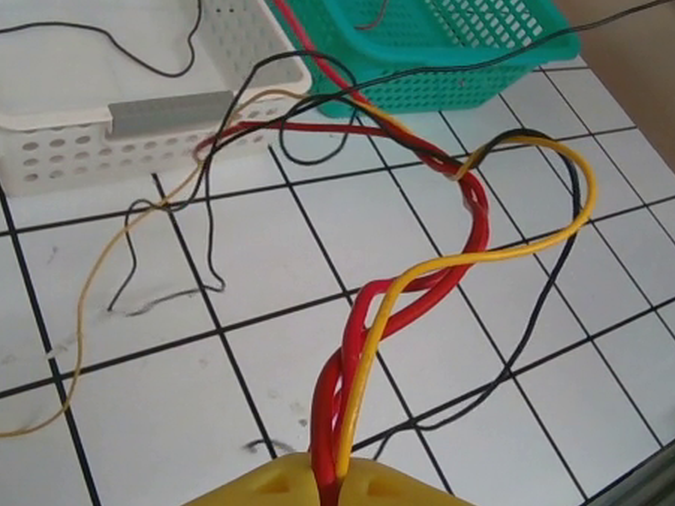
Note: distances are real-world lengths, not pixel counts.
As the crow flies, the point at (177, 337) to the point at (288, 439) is 9.2 cm.
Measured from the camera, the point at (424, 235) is 49.2 cm away.
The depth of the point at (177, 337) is 36.1 cm.
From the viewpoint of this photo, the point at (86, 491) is 29.6 cm away.
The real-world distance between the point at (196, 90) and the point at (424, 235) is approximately 21.8 cm.
